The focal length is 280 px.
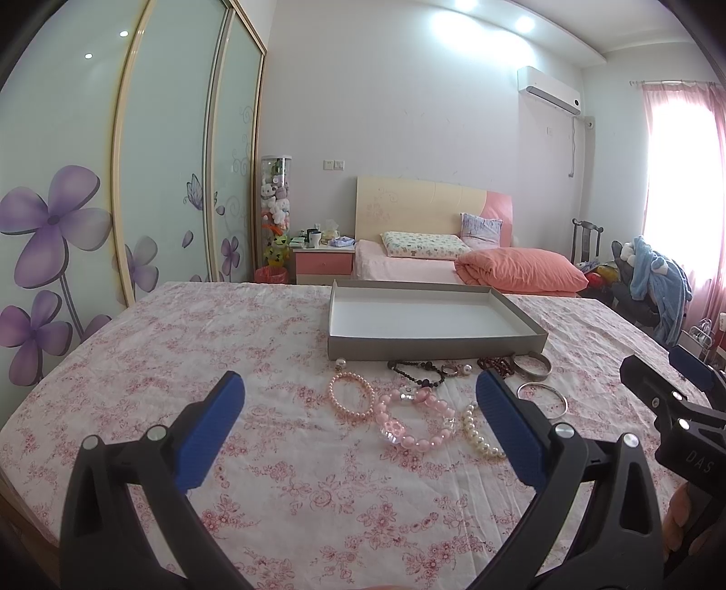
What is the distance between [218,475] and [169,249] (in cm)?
123.0

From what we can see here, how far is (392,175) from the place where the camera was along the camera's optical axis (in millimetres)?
2200

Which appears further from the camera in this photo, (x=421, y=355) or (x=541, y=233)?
(x=541, y=233)

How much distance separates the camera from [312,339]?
37.9 centimetres

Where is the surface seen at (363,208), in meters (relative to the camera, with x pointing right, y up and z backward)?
(0.011, 0.725, -2.214)

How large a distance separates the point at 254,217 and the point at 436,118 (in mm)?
1821

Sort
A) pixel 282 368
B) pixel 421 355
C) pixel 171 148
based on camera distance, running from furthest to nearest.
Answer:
pixel 171 148
pixel 421 355
pixel 282 368

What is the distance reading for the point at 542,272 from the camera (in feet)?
4.04

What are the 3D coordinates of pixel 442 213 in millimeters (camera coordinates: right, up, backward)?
(697, 712, -2271)

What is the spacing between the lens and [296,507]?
157mm

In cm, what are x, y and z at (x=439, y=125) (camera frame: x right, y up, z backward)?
(68.5, 150.0, -205.1)

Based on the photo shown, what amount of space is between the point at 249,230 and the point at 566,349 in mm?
2289

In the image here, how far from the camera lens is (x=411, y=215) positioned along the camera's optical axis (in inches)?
89.04

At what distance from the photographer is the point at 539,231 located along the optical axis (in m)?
2.47

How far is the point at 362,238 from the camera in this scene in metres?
2.30

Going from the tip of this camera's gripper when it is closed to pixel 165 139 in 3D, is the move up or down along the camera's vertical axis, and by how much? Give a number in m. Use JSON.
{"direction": "up", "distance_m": 0.727}

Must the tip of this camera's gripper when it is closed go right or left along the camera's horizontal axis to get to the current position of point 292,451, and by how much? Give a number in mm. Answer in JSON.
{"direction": "left", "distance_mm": 59}

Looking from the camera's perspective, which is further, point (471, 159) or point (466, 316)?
point (471, 159)

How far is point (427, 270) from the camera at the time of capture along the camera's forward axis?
1.73 meters

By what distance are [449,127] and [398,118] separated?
0.47 m

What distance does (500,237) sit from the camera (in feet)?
7.55

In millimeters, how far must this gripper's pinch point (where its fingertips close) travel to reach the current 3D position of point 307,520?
130

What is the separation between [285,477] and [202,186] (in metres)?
1.58

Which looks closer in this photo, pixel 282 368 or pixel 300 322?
pixel 282 368

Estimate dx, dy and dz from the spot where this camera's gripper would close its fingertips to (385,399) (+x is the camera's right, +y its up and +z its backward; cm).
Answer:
(2.4, -7.0, -13.9)

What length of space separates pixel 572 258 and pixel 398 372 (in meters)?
2.69

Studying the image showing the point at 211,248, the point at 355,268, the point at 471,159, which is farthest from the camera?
the point at 471,159
